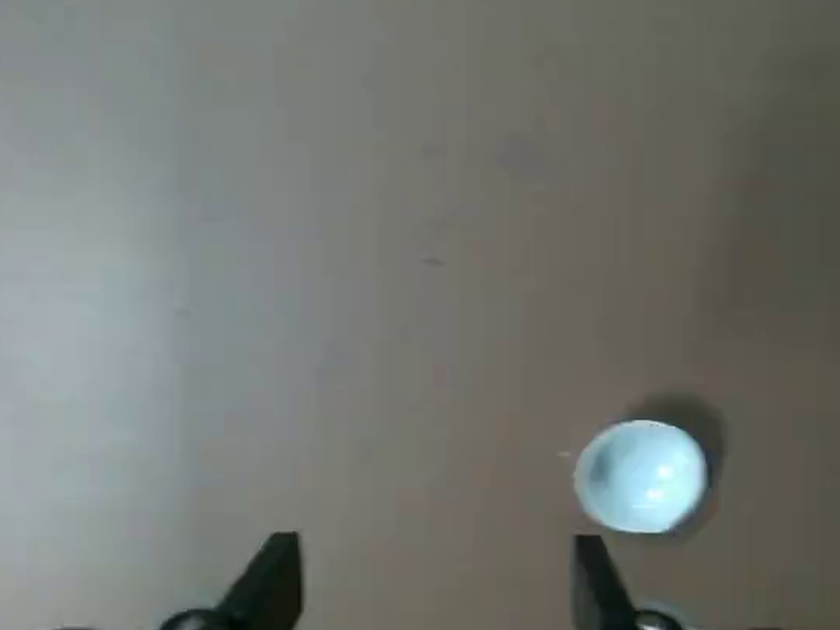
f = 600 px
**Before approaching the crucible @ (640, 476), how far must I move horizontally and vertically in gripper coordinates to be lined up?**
Move the gripper 9.9 cm right and 3.8 cm down.

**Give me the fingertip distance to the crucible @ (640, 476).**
Close to 19.9 cm.

